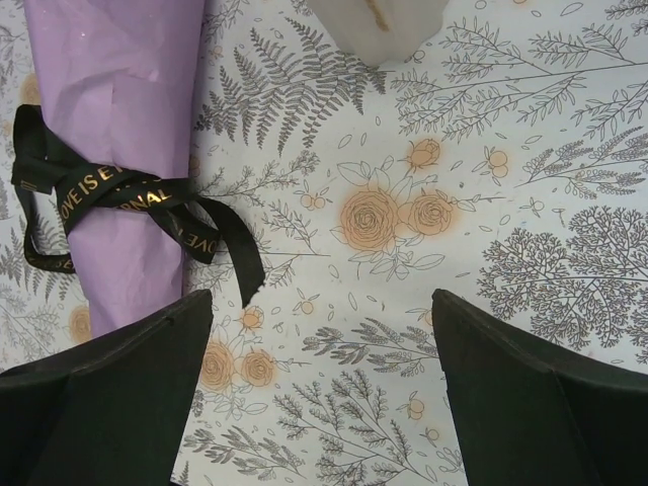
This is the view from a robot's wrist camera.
> what is the distance from camera to the black ribbon seen at <133, 197> minus the distance to the white ribbed vase seen at <384, 24>
0.054 meters
> How do the spot at <222, 58> and the spot at <544, 208> compare, which is closer to the camera?
The spot at <544, 208>
> Give an estimate of the distance between the black ribbon seen at <133, 197> and the white ribbed vase seen at <384, 24>.
0.187 meters
